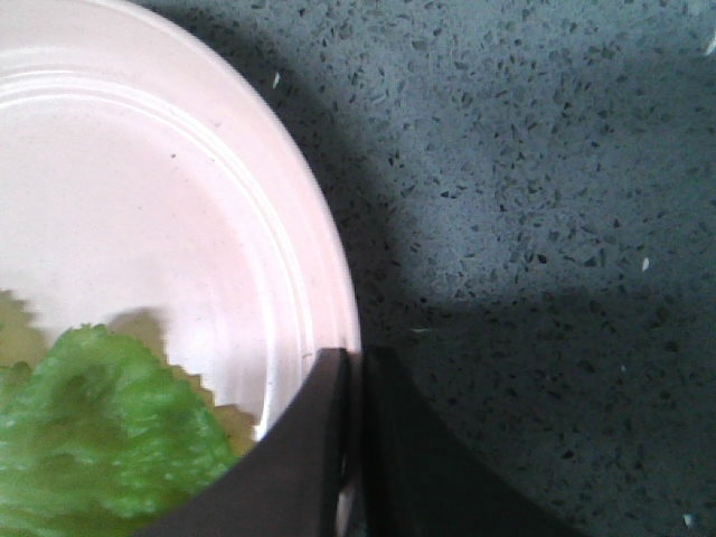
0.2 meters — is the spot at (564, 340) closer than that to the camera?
yes
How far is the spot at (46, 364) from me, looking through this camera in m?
About 0.144 meters.
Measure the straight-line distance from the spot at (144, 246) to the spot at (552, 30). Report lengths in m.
They're about 0.123 meters apart.
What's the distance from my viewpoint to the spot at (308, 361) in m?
0.137 meters from the camera.
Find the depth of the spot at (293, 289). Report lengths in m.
Its depth is about 0.138 meters.
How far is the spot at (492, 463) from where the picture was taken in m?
Roughly 0.136 meters from the viewpoint.
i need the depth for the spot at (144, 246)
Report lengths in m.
Around 0.155 meters.
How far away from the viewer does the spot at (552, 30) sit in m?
Its depth is about 0.143 meters.
